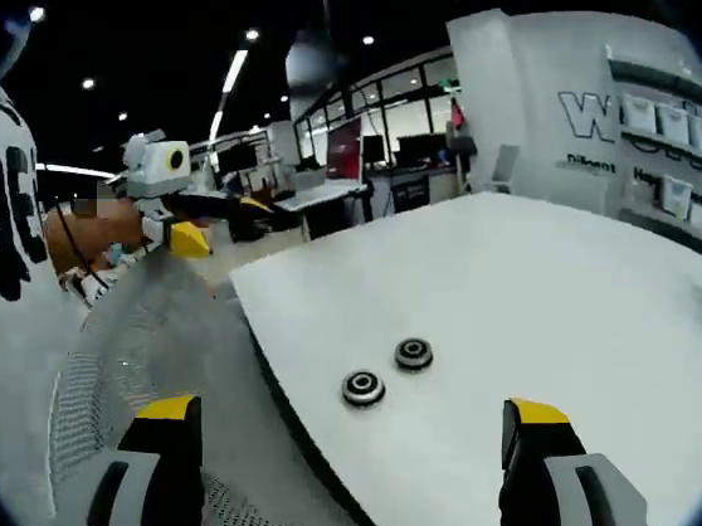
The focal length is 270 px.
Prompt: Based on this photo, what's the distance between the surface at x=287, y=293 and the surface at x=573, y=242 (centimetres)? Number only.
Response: 61.8

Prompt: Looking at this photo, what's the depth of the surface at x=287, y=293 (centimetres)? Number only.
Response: 44.8

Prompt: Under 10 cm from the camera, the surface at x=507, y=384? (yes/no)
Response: no

